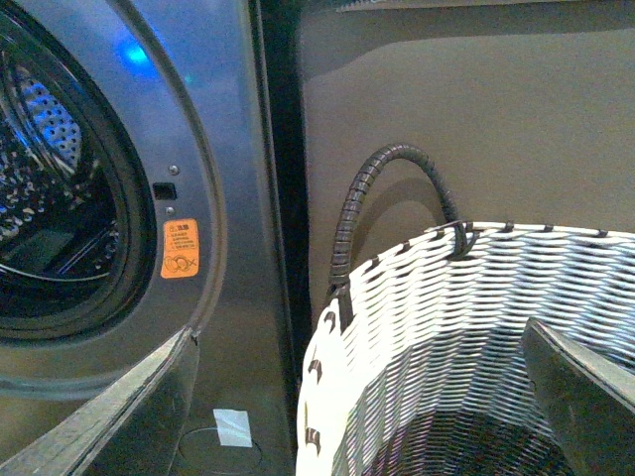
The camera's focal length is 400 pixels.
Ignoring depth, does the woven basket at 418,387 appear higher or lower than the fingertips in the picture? lower
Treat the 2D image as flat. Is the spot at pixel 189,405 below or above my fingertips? below
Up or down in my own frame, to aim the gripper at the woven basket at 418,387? down
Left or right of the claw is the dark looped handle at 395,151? right
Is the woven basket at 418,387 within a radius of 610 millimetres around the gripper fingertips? yes
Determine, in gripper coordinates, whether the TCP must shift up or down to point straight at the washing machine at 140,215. down
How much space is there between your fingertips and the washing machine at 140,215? 302 millimetres
